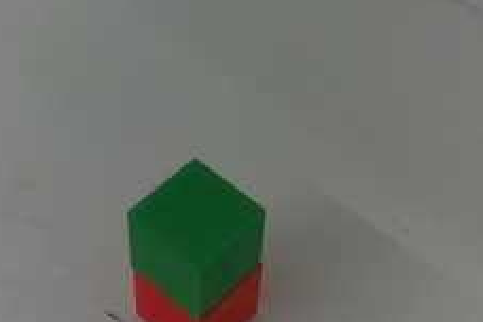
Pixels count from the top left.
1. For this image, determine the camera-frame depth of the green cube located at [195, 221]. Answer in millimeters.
472 mm
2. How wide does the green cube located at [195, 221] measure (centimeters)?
6.7 cm
